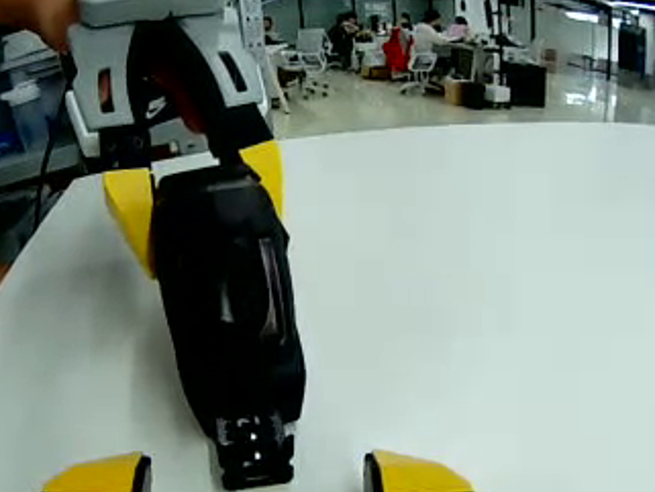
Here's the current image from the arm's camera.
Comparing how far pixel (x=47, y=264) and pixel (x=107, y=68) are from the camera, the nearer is pixel (x=107, y=68).
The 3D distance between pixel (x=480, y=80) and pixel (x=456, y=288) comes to 455.0 cm.
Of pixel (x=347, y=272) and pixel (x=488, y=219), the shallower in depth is pixel (x=347, y=272).
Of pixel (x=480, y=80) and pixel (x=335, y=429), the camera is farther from pixel (x=480, y=80).
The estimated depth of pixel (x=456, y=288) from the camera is 22.6 cm.
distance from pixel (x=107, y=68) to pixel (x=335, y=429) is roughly 18.4 cm
